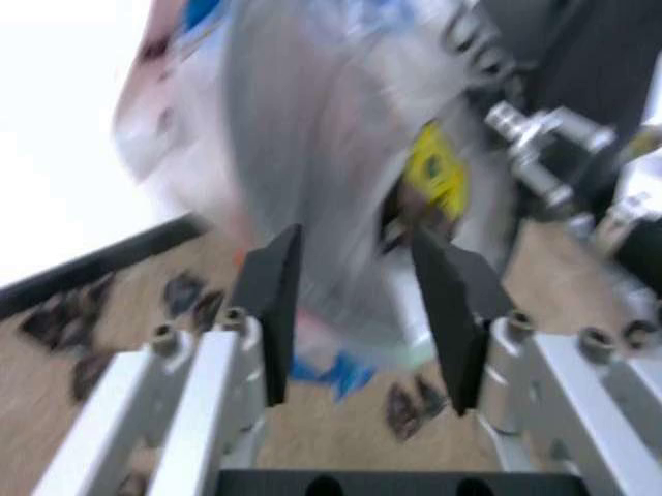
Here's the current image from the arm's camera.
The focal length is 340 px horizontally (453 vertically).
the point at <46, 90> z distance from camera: 14 inches
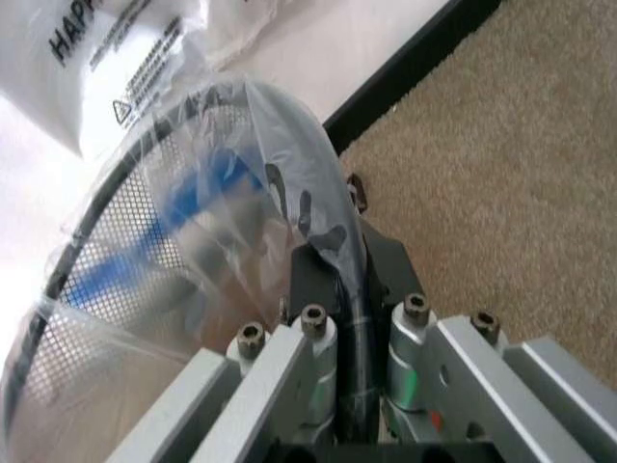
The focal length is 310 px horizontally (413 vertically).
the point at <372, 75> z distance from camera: 16 inches
